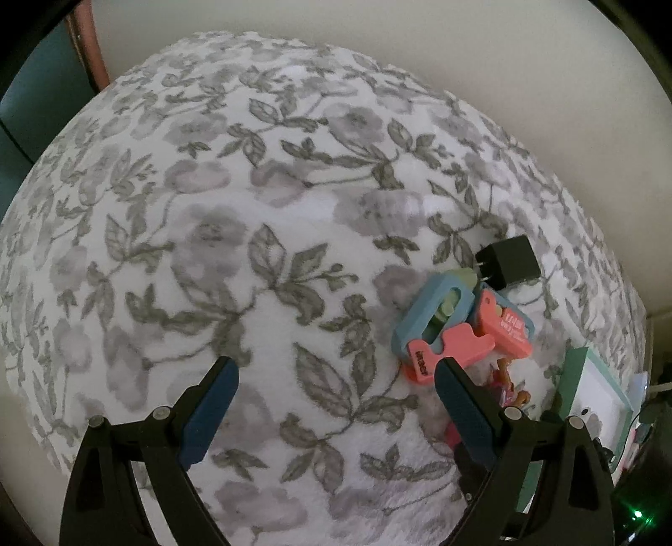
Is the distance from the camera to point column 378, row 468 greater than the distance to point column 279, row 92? no
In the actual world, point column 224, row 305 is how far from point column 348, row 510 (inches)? 6.9
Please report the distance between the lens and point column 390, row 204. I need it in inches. 7.6
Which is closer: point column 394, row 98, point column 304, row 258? point column 304, row 258
